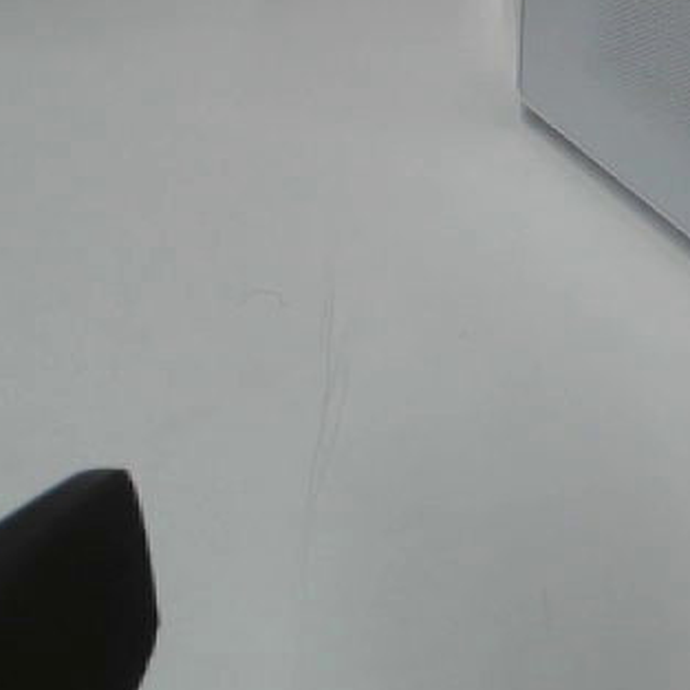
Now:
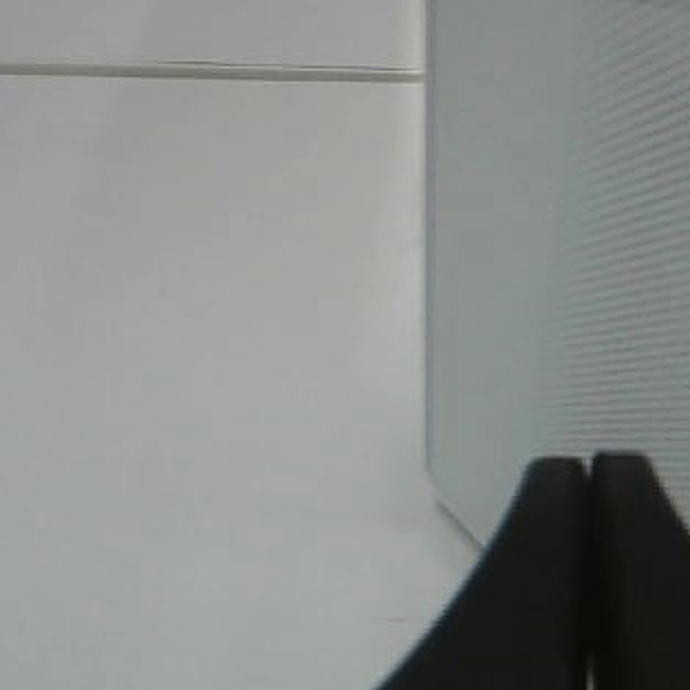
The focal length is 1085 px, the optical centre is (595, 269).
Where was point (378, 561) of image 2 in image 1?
[489, 145]
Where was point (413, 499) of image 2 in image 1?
[508, 117]
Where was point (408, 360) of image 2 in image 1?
[498, 46]
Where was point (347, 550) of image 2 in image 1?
[470, 140]
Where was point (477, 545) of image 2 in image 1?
[548, 140]
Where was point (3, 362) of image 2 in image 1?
[242, 41]
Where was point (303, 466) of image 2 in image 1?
[438, 99]
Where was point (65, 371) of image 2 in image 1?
[282, 47]
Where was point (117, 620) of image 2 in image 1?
[342, 167]
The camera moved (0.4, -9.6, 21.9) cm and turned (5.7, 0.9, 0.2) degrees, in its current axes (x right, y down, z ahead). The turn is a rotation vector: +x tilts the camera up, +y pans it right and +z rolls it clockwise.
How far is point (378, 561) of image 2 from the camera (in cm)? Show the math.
Match in image 1: (489, 145)
Lens distortion: small
With the camera's turn undone = (489, 145) rotated by (-5.7, -0.9, -0.2) degrees = (472, 254)
Shift in y = 254 − 561 = -307 px
Pixels from centre = 254 − 269 = -15 px
Depth = (focal length × move down − pixels from centre × move ahead) ÷ shift = (1085 × (-9.6) − (-15) × 21.9) ÷ (-307) = (-10416 − (-328.5)) ÷ (-307) = -10087.5 ÷ (-307) = 32.9 cm
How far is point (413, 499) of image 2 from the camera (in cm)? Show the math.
Match in image 1: (508, 117)
Lens distortion: small
With the camera's turn undone = (508, 117) rotated by (-5.7, -0.9, -0.2) degrees = (491, 226)
Shift in y = 226 − 499 = -273 px
Pixels from centre = 226 − 269 = -43 px
Depth = (focal length × move down − pixels from centre × move ahead) ÷ shift = (1085 × (-9.6) − (-43) × 21.9) ÷ (-273) = (-10416 − (-941.7)) ÷ (-273) = -9474.3 ÷ (-273) = 34.7 cm
